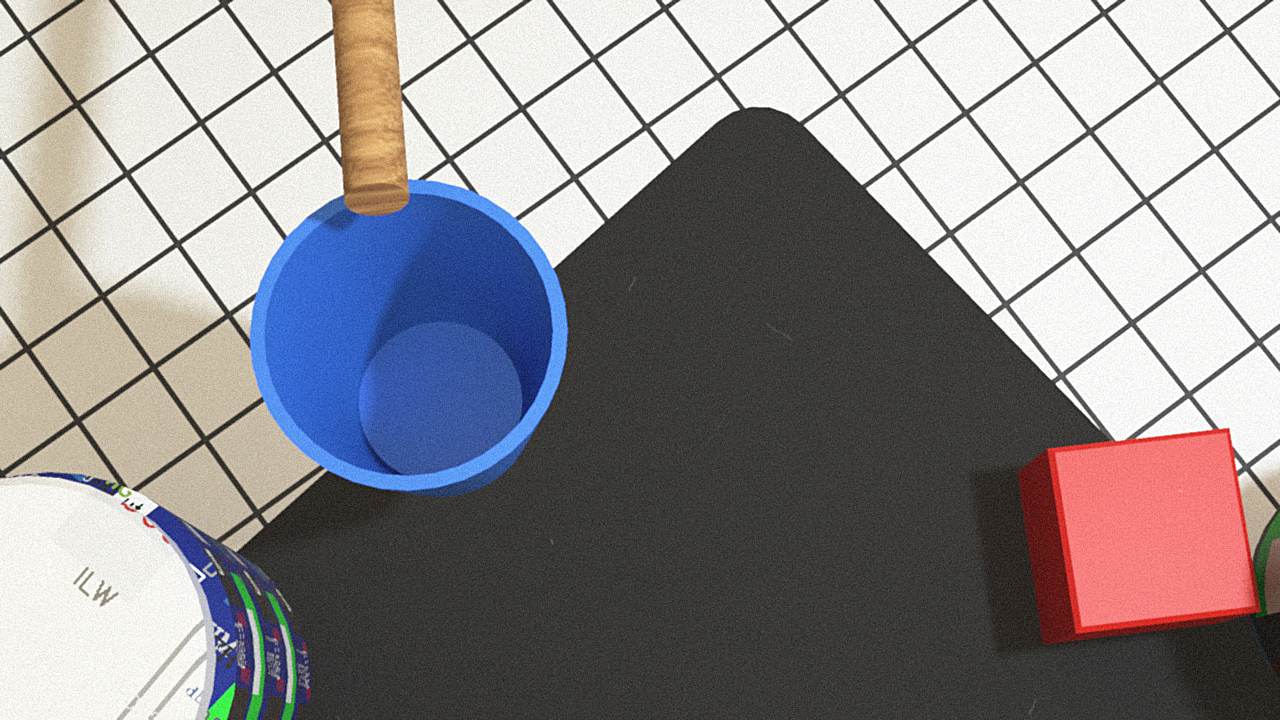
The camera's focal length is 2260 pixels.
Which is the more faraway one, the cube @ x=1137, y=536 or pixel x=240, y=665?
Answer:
cube @ x=1137, y=536
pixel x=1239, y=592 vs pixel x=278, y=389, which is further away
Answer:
pixel x=1239, y=592
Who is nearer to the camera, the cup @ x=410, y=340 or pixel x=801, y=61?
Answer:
cup @ x=410, y=340
